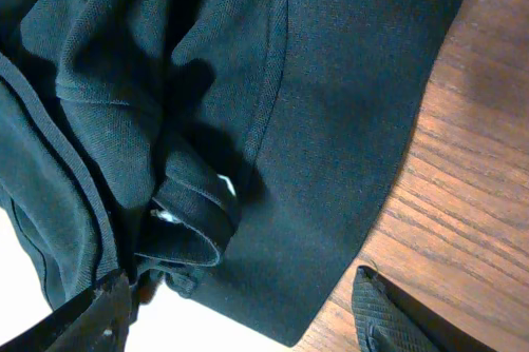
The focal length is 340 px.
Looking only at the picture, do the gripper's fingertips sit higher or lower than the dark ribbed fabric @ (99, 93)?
lower

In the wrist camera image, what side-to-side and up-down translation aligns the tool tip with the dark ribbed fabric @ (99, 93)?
5.5 cm to the left; 4.3 cm up

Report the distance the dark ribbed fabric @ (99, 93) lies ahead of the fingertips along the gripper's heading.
6.2 cm

